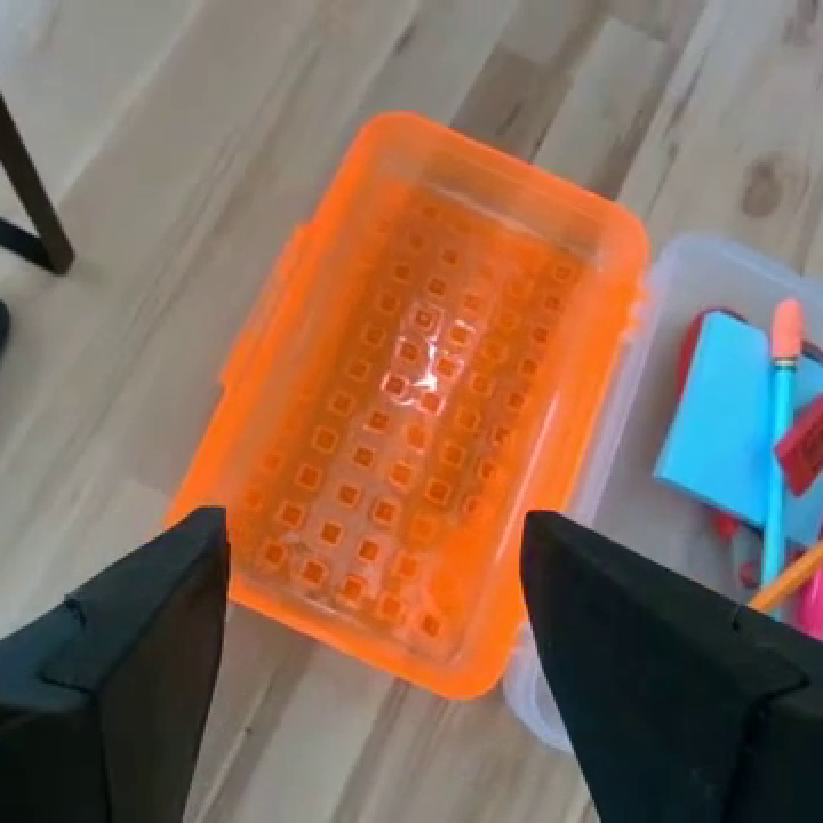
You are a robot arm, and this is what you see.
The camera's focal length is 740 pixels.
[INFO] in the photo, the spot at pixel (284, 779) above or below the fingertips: below
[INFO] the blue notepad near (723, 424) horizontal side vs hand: right
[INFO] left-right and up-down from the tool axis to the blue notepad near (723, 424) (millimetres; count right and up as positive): [155, -51]
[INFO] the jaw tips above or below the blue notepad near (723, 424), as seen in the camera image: below
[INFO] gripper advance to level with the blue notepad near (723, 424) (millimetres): 190
